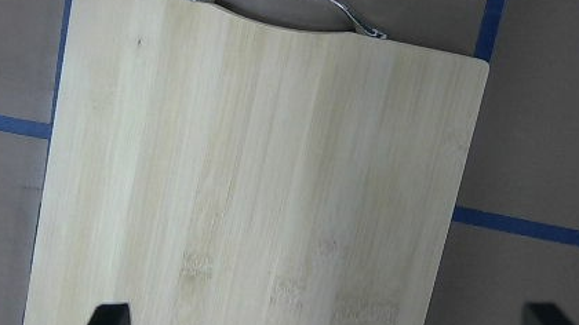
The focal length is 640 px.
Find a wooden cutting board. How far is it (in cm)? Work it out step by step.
Position in the image: (254, 212)
Opposite edges: (45, 185), (438, 267)
Size in the image = √((438 − 45)² + (267 − 185)²) = 401 px
Physical size ≈ 24.0 cm
Distance = focal length × physical size / size in the image = 640 × 24.0 / 401 = 38.3 cm
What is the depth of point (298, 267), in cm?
38.2
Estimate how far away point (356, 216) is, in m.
0.376
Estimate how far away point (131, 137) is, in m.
0.379
